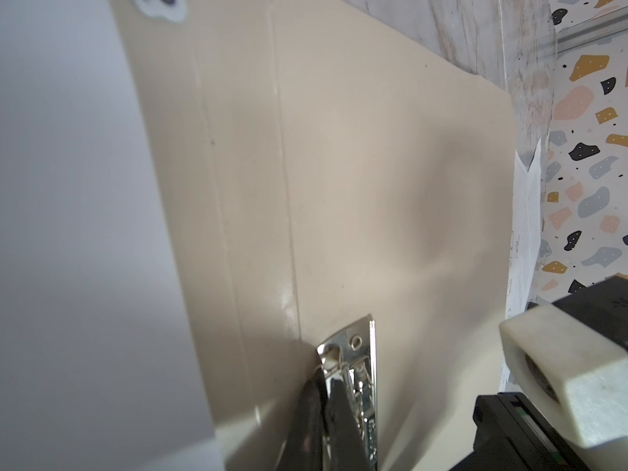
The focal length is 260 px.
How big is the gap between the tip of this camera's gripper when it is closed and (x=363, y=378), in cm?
2.4

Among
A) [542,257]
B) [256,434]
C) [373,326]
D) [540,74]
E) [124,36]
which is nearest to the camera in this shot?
[124,36]

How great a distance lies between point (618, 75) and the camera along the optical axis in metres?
0.48

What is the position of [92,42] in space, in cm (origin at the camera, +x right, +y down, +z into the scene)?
(-3.9, -3.2, 5.1)

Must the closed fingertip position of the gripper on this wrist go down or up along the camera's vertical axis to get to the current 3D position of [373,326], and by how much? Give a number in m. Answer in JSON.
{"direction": "up", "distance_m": 0.018}

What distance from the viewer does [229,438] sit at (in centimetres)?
7.3

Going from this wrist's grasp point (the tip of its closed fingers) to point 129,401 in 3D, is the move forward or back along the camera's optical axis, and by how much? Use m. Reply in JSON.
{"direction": "back", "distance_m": 0.034}

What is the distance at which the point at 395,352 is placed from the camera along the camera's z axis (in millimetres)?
126

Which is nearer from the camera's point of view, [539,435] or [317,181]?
[317,181]

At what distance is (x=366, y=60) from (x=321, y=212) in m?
0.06

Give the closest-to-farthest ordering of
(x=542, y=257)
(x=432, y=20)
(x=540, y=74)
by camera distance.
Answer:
(x=432, y=20) < (x=540, y=74) < (x=542, y=257)

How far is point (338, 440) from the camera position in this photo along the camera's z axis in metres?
0.06

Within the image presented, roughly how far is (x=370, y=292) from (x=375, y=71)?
0.08m

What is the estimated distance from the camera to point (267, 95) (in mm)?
72

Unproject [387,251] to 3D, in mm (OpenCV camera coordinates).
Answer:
(32, 7, 112)

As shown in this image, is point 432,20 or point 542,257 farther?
point 542,257

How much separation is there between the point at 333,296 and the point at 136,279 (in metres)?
0.06

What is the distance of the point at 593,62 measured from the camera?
497 millimetres

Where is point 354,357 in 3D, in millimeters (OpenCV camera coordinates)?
(17, 46, 104)

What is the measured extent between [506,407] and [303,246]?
5.65 inches

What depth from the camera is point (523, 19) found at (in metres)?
0.29

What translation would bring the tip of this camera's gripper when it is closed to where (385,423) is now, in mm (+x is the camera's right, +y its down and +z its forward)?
(32, 33, 35)

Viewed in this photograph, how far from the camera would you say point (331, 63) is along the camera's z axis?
8.5cm

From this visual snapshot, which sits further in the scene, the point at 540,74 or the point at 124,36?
the point at 540,74

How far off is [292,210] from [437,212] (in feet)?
0.31

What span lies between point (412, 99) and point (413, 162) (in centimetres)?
2.5

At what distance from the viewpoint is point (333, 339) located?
96mm
